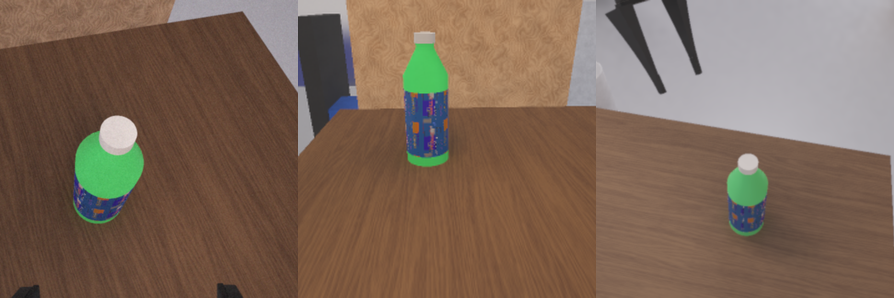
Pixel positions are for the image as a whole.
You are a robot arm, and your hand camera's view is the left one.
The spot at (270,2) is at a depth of 2229 mm.
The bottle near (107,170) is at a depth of 277 mm.
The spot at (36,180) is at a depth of 416 mm.
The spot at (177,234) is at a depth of 428 mm.
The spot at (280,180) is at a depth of 504 mm.
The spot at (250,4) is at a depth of 2165 mm.
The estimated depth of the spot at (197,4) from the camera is 2039 mm.
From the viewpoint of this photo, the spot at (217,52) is 594 mm away.
